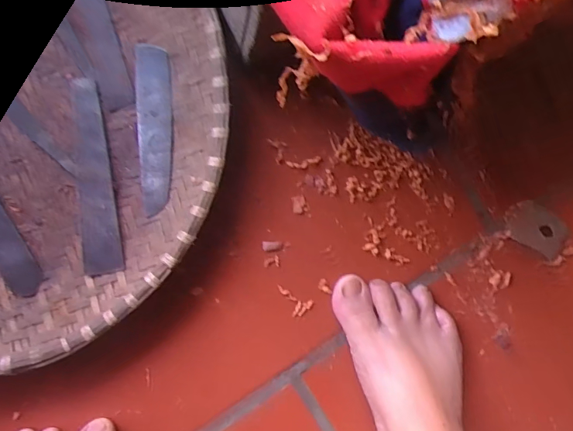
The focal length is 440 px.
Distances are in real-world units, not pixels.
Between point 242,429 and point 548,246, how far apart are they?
27.2 cm

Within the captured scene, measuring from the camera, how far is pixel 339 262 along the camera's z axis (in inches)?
12.79

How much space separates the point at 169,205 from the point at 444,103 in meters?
0.181

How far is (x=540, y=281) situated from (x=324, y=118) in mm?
220

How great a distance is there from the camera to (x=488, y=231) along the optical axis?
345 millimetres

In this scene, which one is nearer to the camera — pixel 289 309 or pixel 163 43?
pixel 163 43

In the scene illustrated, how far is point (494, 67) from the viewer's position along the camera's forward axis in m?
0.332

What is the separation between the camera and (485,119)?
337 millimetres

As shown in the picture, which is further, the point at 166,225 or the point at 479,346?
the point at 479,346

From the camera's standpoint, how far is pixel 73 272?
0.929 ft

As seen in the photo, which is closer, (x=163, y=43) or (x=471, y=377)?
(x=163, y=43)

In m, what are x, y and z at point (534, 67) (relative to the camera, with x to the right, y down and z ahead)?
(0.191, -0.113, 0.337)

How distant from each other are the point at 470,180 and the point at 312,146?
0.128m

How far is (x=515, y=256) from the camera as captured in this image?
13.69 inches

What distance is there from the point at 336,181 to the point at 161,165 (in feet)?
0.407

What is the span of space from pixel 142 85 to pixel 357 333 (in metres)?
0.224

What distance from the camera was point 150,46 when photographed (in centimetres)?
28.9

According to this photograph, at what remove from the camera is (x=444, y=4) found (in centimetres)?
17.6

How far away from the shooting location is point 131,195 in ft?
0.958

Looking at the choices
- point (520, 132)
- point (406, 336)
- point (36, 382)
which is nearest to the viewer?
point (36, 382)

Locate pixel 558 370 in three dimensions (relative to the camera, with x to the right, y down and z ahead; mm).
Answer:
(225, 127, 361)

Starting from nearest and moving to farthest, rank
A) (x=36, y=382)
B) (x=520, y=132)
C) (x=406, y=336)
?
1. (x=36, y=382)
2. (x=406, y=336)
3. (x=520, y=132)

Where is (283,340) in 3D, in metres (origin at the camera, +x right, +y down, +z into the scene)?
(-0.002, 0.092, 0.322)
